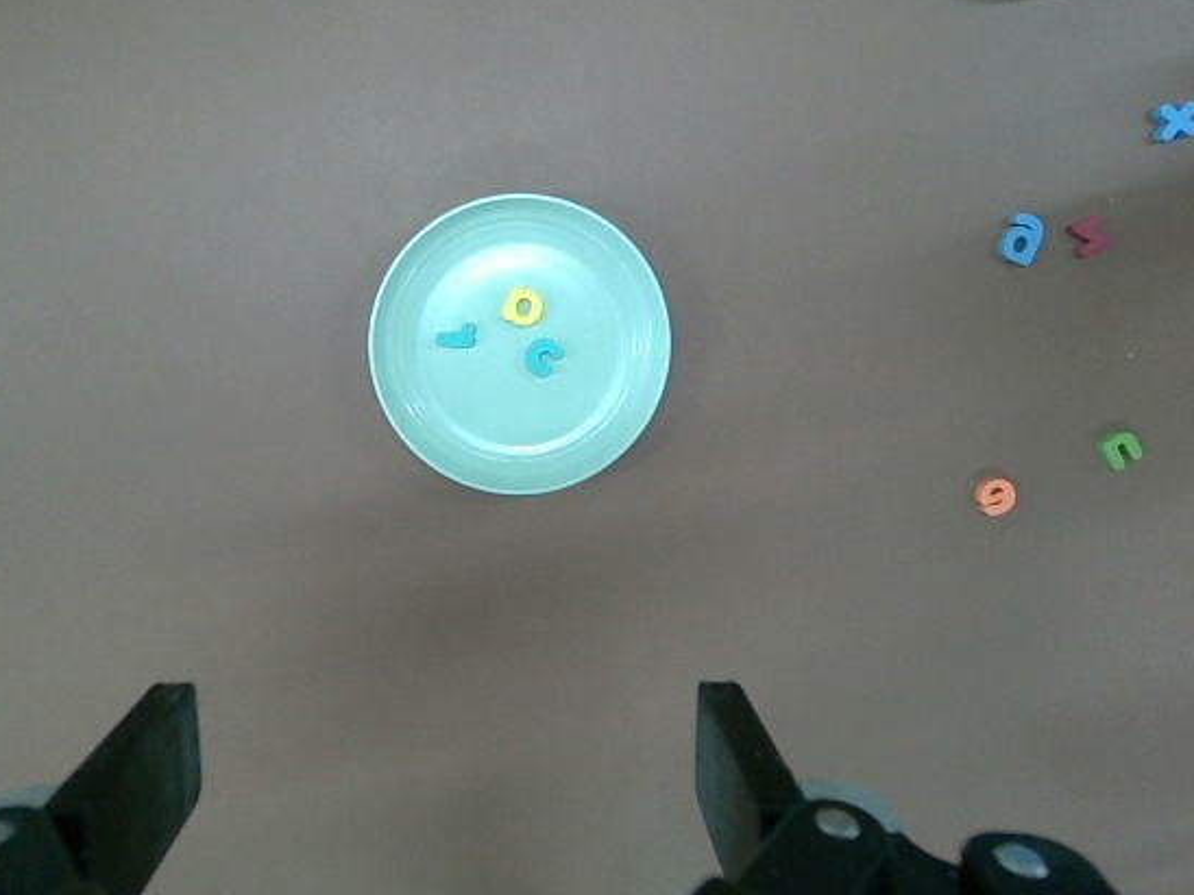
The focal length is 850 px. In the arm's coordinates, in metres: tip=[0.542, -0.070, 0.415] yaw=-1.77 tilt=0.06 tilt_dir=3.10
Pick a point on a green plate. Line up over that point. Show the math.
Green plate: pixel (513, 406)
Spot straight below the gripper: (483, 387)
Gap right in the picture ≈ 0.020 m
Gap up in the picture ≈ -0.013 m
Picture right, in the arm's axes = (cos(yaw), sin(yaw)) = (cos(-1.77), sin(-1.77)) = (-0.198, -0.980)
Picture up, in the arm's axes = (-sin(yaw), cos(yaw)) = (0.980, -0.198)
Move = gap right × picture right + gap up × picture up = 0.020 × (-0.198, -0.980) + (-0.013) × (0.980, -0.198) = (-0.017, -0.017) m
New position = tip + move = (0.542, -0.070) + (-0.017, -0.017) = (0.525, -0.087) m
Distance to move = √((-0.017)² + (-0.017)²) = 0.024 m
Lined up before moving (within 0.02 m)? 0.024 ≥ 0.02, so no
